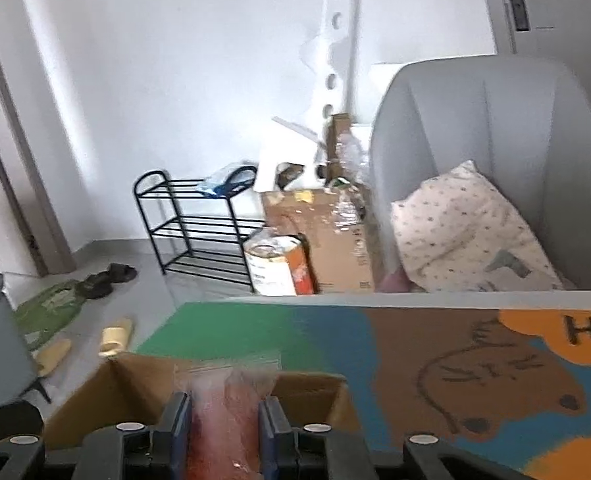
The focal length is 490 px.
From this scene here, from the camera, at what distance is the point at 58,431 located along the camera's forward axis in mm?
242

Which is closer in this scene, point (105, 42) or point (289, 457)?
point (289, 457)

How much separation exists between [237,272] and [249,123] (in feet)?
2.21

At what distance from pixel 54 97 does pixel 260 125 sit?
1297 millimetres

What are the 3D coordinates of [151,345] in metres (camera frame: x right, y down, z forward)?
(-0.151, 0.111, 0.496)

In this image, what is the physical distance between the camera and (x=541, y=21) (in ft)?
4.83

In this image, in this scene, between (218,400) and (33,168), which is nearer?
(218,400)

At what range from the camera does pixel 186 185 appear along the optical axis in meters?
2.35

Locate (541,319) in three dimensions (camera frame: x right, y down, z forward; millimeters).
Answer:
(225, 66, 402)

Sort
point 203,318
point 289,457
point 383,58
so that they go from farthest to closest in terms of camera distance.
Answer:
point 383,58
point 203,318
point 289,457

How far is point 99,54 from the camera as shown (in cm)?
224.1

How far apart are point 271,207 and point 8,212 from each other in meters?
1.80

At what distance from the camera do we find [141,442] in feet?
0.30

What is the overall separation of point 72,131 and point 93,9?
73.2cm

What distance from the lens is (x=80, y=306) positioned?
7.455ft

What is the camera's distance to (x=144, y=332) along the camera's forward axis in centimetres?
196.0

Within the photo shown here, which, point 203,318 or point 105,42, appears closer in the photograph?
point 203,318

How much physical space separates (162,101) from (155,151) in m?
0.27

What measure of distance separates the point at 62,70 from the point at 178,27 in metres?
0.81

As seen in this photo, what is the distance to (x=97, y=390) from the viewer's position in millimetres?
275

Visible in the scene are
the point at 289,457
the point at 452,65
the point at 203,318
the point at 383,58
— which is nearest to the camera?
the point at 289,457

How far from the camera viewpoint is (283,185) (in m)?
1.92

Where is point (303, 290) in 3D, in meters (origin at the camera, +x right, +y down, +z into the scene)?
(0.032, 0.189, 1.837)
